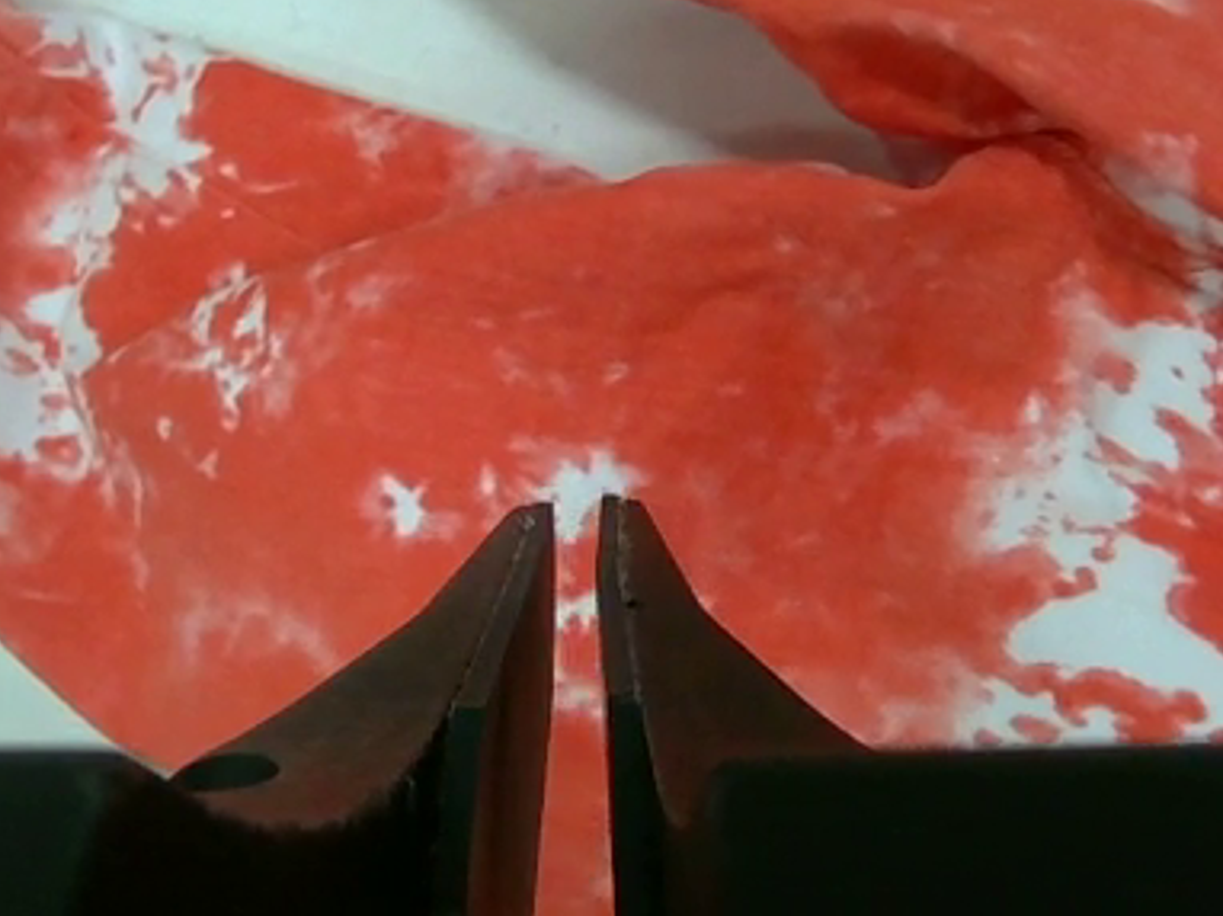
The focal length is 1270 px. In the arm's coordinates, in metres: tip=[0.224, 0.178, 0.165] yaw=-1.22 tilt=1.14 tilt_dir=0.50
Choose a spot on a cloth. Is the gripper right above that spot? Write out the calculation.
Cloth: pixel (1208, 414)
Going straight down, the gripper lands at: (806, 597)
Offset right in the image ≈ 0.084 m
Offset up in the image ≈ 0.031 m
Image right, in the arm's axes = (cos(yaw), sin(yaw)) = (cos(-1.22), sin(-1.22)) = (0.344, -0.939)
Image up, in the arm's axes = (-sin(yaw), cos(yaw)) = (0.939, 0.344)
Move = offset right × image right + offset up × image up = 0.084 × (0.344, -0.939) + 0.031 × (0.939, 0.344) = (0.058, -0.068) m
Goal = tip + move = (0.224, 0.178) + (0.058, -0.068) = (0.282, 0.110) m
Length of the move = √(0.058² + (-0.068)²) = 0.089 m
Lined up (within 0.02 m)? 0.089 ≥ 0.02, so no
